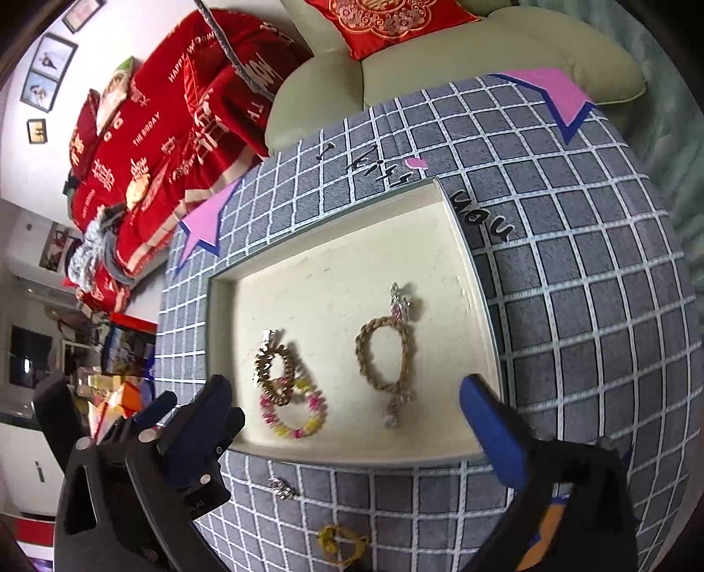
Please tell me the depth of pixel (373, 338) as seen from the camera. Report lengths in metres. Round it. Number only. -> 0.22
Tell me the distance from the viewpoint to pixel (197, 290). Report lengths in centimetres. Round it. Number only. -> 39
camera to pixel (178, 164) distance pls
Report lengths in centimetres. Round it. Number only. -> 85
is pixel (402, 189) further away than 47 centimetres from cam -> Nope
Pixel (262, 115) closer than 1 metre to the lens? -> Yep
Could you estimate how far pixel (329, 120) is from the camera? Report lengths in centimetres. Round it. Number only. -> 46
